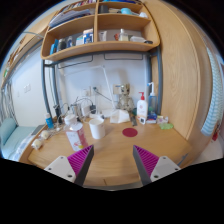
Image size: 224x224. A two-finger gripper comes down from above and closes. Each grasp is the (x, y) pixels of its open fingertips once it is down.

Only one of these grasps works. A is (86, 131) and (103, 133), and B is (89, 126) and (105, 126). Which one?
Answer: B

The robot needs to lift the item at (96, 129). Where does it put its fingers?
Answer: [[88, 127], [105, 124]]

